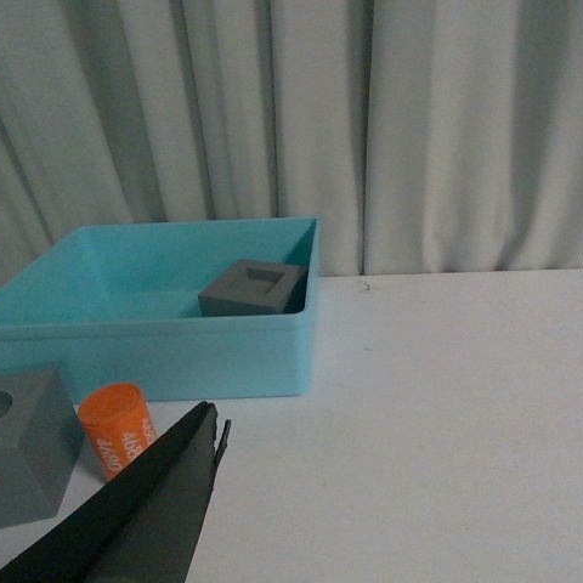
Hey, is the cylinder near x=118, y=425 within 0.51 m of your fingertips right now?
Yes

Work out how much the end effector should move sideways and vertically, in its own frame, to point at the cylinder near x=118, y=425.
0.182 m left; 0.189 m down

